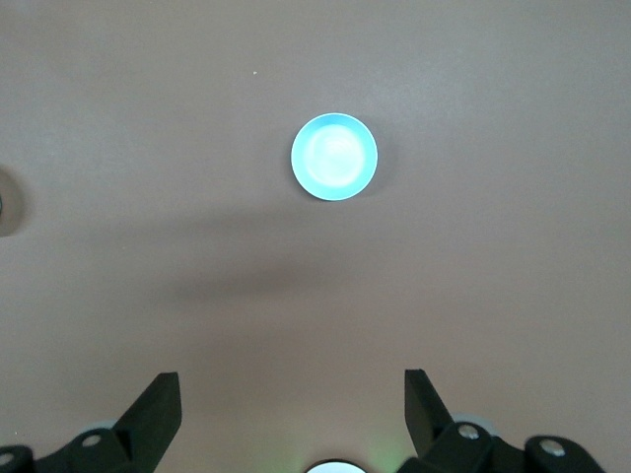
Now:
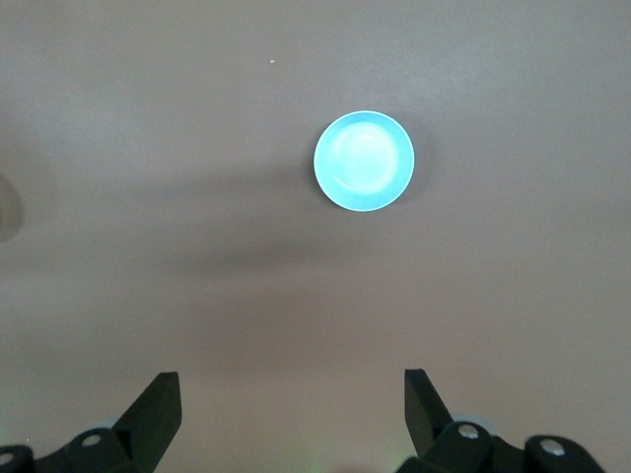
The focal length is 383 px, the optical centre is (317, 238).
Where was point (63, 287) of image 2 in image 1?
[59, 278]
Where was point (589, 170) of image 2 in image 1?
[527, 165]
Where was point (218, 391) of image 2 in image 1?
[204, 377]
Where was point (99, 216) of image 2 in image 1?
[96, 210]
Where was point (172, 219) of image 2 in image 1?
[164, 212]
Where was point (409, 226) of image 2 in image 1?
[377, 216]
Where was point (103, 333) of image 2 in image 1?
[95, 323]
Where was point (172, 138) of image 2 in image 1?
[165, 139]
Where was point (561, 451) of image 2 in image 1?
on the gripper
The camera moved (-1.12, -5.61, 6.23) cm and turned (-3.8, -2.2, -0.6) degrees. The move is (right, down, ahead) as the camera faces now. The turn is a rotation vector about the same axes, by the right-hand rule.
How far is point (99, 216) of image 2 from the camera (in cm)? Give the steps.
Match in image 1: (96, 210)
Lens distortion: small
Without the rotation = (96, 210) rotated by (3.8, 2.2, 0.6) degrees = (114, 183)
Parallax in y = 183 − 216 = -33 px
Pixels from centre = 183 − 238 = -55 px
Depth = (focal length × move down − pixels from centre × move ahead) ÷ parallax = (383 × (-5.61) − (-55) × 6.23) ÷ (-33) = (-2148.63 − (-342.65)) ÷ (-33) = -1805.98 ÷ (-33) = 54.7 cm
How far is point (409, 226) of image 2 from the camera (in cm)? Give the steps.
Match in image 1: (377, 216)
Lens distortion: small
Without the rotation = (377, 216) rotated by (3.8, 2.2, 0.6) degrees = (393, 191)
Parallax in y = 191 − 226 = -35 px
Pixels from centre = 191 − 238 = -47 px
Depth = (focal length × move down − pixels from centre × move ahead) ÷ parallax = (383 × (-5.61) − (-47) × 6.23) ÷ (-35) = (-2148.63 − (-292.81)) ÷ (-35) = -1855.82 ÷ (-35) = 53.0 cm
